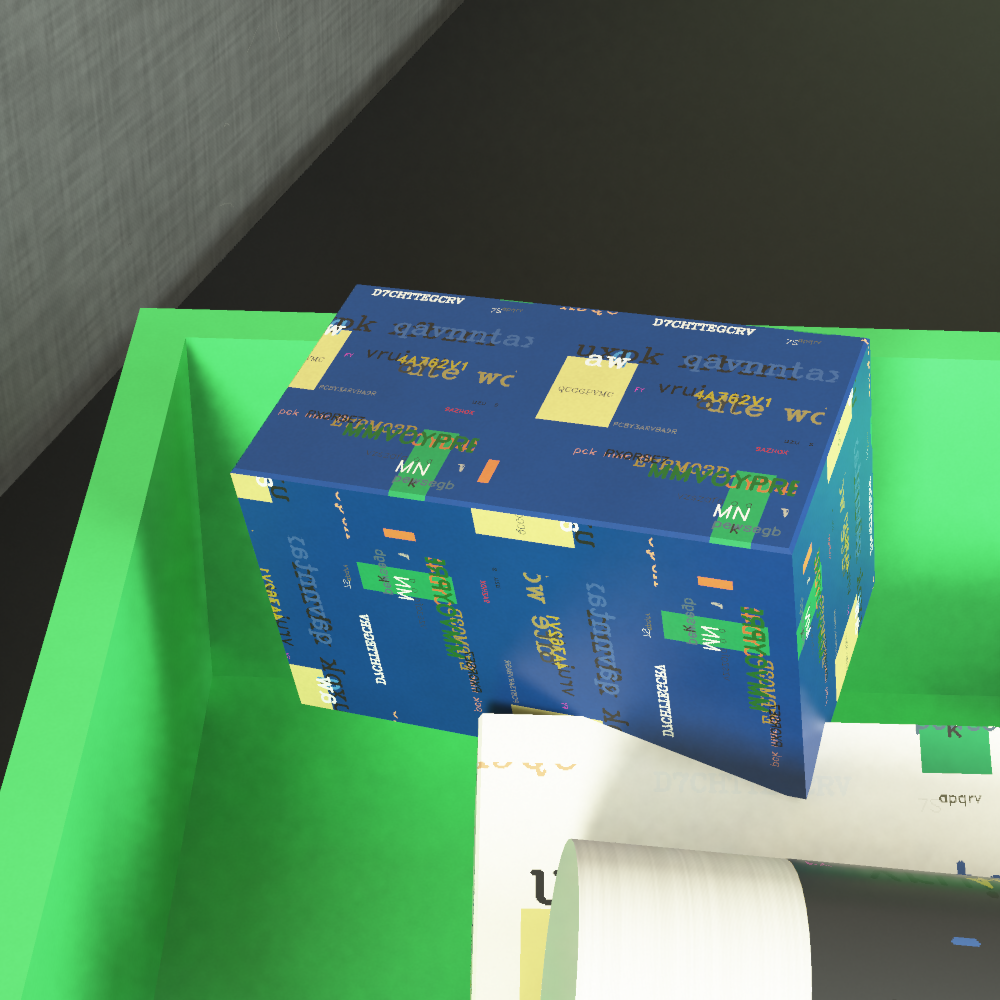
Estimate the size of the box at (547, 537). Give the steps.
True span ≈ 14.4 cm
Edges: (240, 505), (874, 572)
Span in pixels = √((874 - 240)² + (572 - 505)²) = 638 px
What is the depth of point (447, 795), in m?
0.54
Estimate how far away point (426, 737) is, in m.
0.56
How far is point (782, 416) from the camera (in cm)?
39.2
